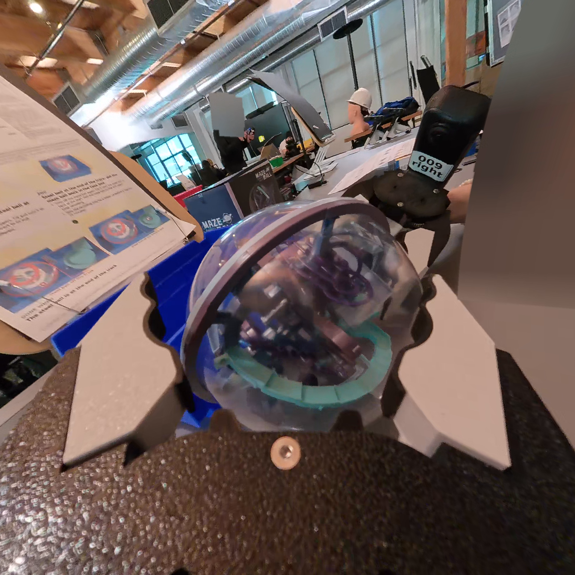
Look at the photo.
> Find the depth of point column 253, row 523. In m, please.
~0.041 meters
> Is the gap between the camera and point column 0, row 396 smaller than 3 meters?
yes
> What's the range from the camera to point column 550, row 351? In m, please.
~0.174 meters
> Point column 529, row 337 and point column 0, row 396: distance? In m, please.
~2.224 meters
